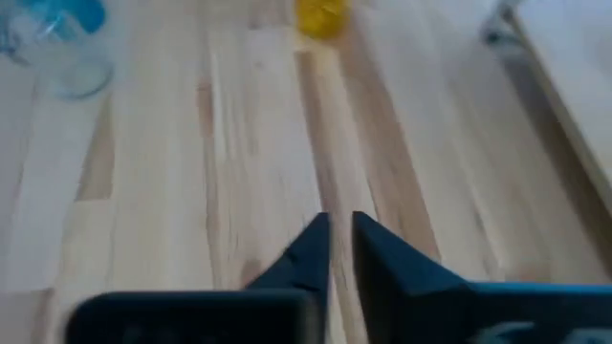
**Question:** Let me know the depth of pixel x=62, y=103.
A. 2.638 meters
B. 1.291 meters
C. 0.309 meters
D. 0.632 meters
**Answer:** C

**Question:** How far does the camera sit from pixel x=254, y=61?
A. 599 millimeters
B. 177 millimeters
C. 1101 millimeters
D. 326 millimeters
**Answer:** D

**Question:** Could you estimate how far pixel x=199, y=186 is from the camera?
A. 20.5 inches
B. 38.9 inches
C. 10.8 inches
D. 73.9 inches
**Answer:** C

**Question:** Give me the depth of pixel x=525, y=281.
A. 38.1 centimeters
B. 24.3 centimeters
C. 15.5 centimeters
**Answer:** B

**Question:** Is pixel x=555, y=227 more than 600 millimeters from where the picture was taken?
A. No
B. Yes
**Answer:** A

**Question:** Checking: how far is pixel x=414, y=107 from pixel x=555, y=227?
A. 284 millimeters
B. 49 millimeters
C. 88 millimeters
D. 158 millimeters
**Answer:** D

